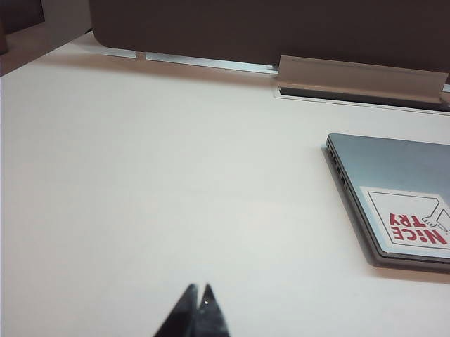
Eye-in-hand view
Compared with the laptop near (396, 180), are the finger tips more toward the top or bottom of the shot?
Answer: The finger tips are nearer the bottom of the shot than the laptop near (396, 180).
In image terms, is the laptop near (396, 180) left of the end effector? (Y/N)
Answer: N.
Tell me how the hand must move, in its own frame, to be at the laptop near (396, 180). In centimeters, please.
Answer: Shift 20.0cm right, 11.4cm down and 25.9cm forward.
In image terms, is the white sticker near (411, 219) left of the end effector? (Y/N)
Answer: N.
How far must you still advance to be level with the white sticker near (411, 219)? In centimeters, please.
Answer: 19.2cm from the fingertips.
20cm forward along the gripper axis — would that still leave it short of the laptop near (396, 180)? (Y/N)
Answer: Y.
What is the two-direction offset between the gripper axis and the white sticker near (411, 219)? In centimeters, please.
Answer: Move 18.7cm right and 11.8cm down.
